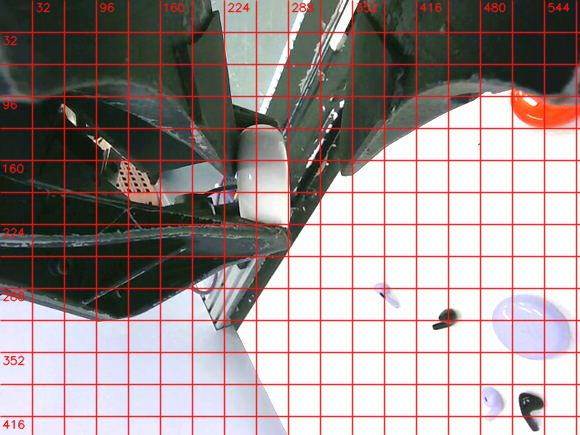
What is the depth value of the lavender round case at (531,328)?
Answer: approx. 26.1 centimetres
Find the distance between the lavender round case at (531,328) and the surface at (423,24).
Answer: approx. 28.1 centimetres
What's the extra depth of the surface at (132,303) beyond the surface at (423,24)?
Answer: approx. 8.2 centimetres
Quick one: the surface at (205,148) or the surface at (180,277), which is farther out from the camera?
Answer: the surface at (180,277)
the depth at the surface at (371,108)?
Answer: approx. 9.1 centimetres
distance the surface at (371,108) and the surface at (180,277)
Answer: approx. 10.0 centimetres
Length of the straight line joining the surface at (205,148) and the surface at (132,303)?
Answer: approx. 7.6 centimetres
